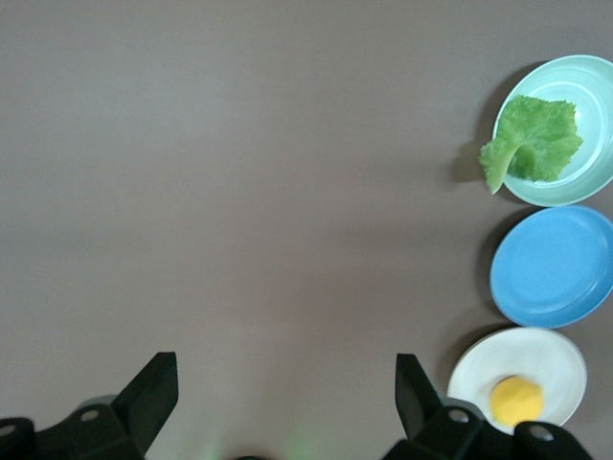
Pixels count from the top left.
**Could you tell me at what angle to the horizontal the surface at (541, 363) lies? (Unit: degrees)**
1°.

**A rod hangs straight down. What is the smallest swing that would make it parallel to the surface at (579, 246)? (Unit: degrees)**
88°.

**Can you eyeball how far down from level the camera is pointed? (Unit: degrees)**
75°.

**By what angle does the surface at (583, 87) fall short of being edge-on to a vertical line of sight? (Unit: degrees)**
71°.

